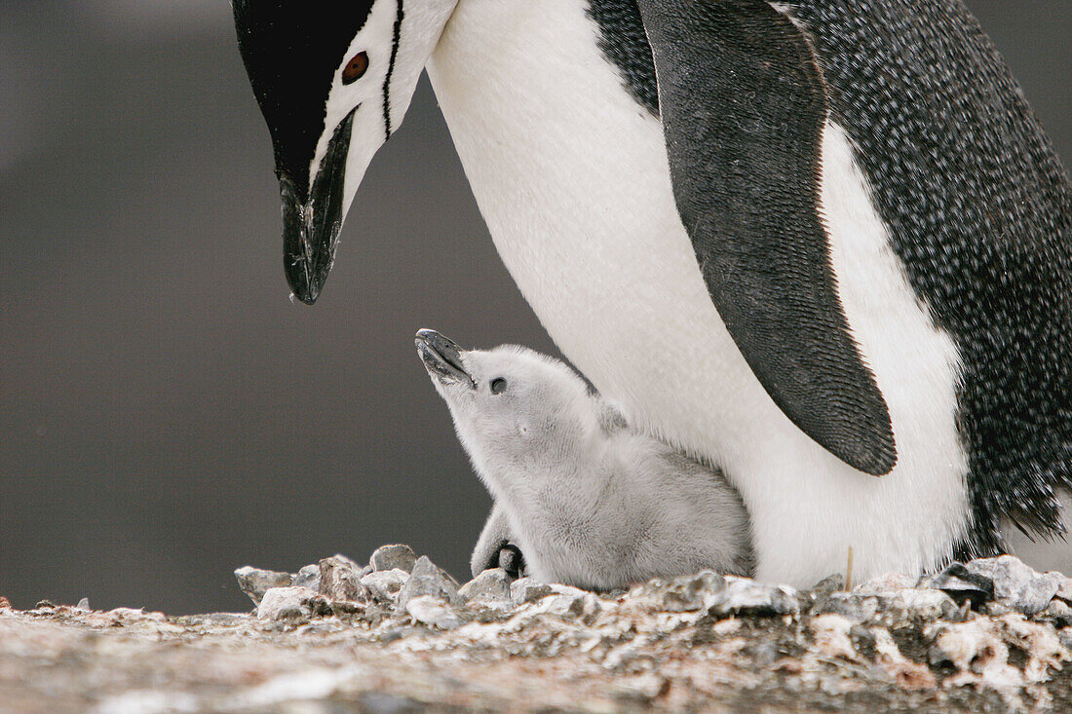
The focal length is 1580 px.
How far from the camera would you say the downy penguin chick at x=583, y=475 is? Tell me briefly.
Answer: Measured from the camera, the downy penguin chick at x=583, y=475 is 0.615 m away.
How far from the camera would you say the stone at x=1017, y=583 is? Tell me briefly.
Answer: Measured from the camera, the stone at x=1017, y=583 is 0.543 m away.
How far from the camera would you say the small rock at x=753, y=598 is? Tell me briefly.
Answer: Measured from the camera, the small rock at x=753, y=598 is 0.514 m away.
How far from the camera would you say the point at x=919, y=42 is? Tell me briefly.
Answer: Measured from the camera, the point at x=919, y=42 is 0.597 m away.
